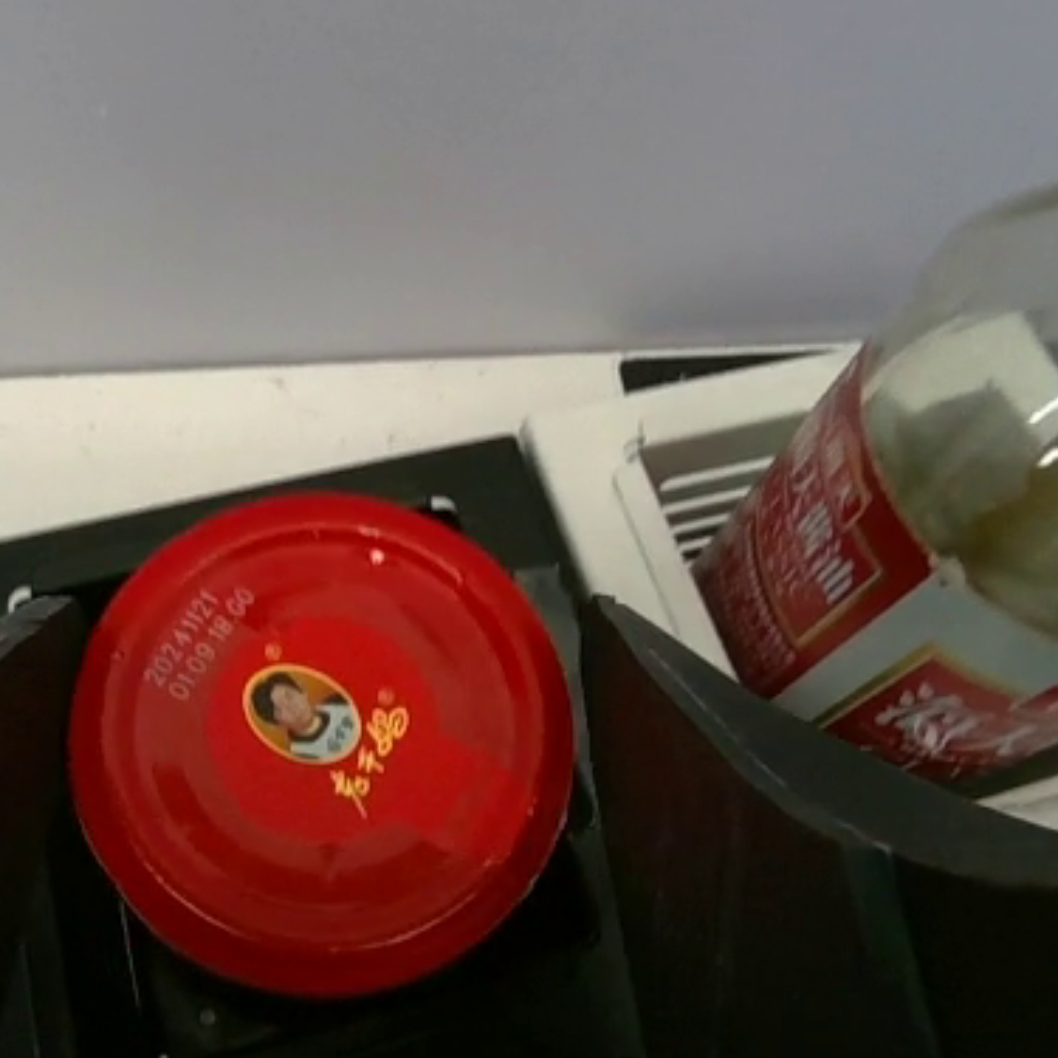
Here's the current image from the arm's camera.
From the lens, the red lid is about 0.134m away.
The breadth of the red lid is about 0.061m.
